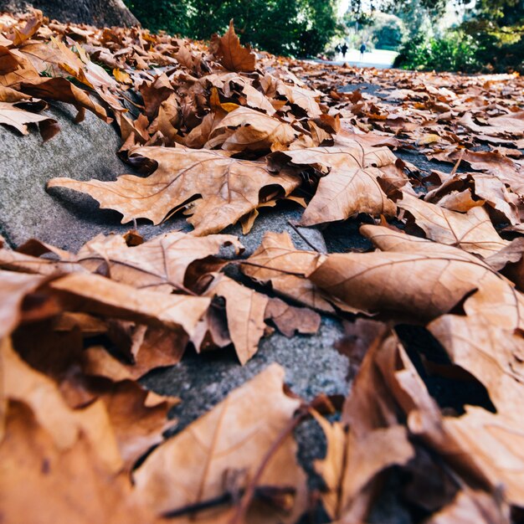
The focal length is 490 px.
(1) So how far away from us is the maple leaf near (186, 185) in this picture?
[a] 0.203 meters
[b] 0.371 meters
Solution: [b]
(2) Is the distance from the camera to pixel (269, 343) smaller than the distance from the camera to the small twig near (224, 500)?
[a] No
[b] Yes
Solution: [a]
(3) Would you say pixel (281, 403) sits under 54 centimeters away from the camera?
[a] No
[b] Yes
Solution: [b]
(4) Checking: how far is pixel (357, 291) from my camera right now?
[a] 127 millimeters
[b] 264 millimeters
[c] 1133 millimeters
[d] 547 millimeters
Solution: [b]
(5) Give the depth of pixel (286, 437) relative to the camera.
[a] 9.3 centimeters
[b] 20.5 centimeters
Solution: [b]
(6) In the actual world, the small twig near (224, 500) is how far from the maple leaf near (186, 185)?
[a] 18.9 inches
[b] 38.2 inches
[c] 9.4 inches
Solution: [c]
